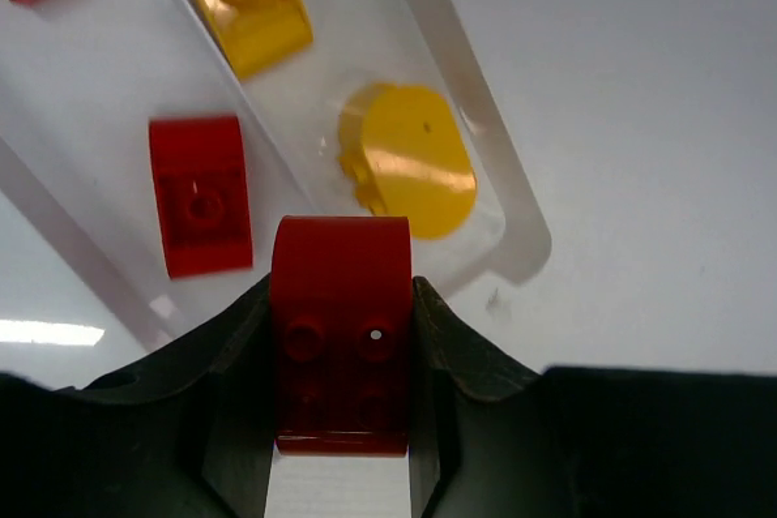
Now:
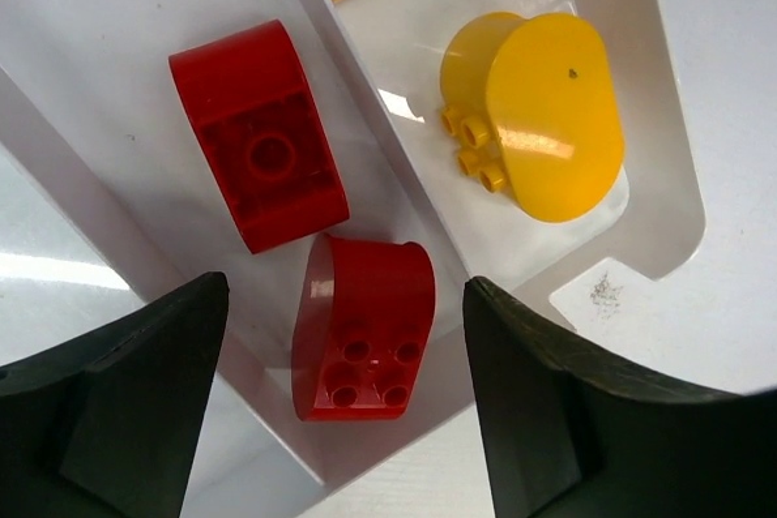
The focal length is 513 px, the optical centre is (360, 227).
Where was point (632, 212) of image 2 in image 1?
[507, 235]
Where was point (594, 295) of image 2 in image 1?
[488, 305]
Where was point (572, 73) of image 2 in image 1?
[427, 128]
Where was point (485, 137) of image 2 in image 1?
[365, 178]
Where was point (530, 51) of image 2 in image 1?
[392, 113]
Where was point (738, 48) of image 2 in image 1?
[579, 106]
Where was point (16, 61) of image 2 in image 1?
[4, 125]
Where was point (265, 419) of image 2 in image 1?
hidden
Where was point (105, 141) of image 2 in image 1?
[72, 184]
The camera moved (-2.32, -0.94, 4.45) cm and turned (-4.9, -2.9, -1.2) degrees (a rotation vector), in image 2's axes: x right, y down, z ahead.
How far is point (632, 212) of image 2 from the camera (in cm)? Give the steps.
In image 1: (507, 235)
Lens distortion: small
With the camera's turn undone = (507, 235) rotated by (4.9, 2.9, 1.2) degrees = (536, 194)
Parallax in x = 536 - 632 = -96 px
Pixels from centre = 536 - 360 = 176 px
Depth = (focal length · move right - pixels from centre · move ahead) / parallax = (513 · (-2.32) - 176 · 4.45) / (-96) = (-1190.16 - 783.2) / (-96) = -1973.36 / (-96) = 20.6 cm
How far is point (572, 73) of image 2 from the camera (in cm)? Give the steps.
In image 1: (427, 128)
Lens distortion: small
With the camera's turn undone = (427, 128) rotated by (4.9, 2.9, 1.2) degrees = (458, 82)
Parallax in x = 458 - 572 = -114 px
Pixels from centre = 458 - 360 = 98 px
Depth = (focal length · move right - pixels from centre · move ahead) / parallax = (513 · (-2.32) - 98 · 4.45) / (-114) = (-1190.16 - 436.1) / (-114) = -1626.26 / (-114) = 14.3 cm
